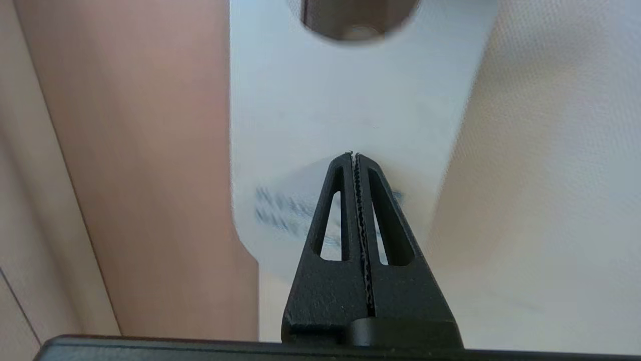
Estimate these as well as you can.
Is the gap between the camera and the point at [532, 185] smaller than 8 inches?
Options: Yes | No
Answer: Yes
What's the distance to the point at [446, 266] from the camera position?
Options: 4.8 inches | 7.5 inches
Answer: 7.5 inches
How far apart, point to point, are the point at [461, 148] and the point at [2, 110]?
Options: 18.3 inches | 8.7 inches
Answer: 18.3 inches
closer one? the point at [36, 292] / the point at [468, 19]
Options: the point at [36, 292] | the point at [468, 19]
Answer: the point at [468, 19]
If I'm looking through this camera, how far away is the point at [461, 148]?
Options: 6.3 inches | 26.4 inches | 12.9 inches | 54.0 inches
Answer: 6.3 inches
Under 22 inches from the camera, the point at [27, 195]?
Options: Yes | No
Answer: Yes
